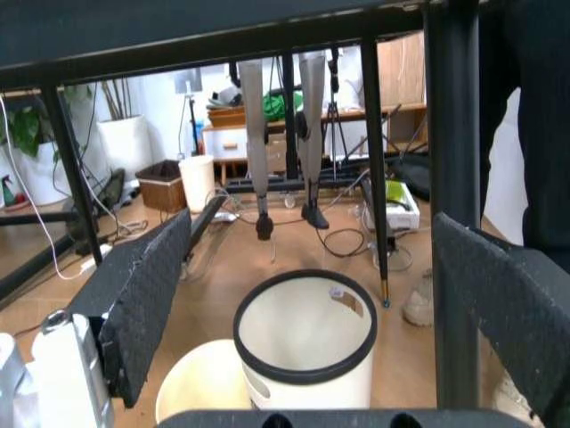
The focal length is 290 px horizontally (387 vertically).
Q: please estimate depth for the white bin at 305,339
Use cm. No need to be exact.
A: 59 cm
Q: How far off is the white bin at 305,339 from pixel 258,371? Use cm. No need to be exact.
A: 22 cm
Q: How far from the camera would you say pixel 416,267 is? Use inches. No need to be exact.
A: 54 in
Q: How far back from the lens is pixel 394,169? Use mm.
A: 2191 mm
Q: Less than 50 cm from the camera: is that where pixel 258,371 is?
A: yes
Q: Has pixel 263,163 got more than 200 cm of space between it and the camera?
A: no
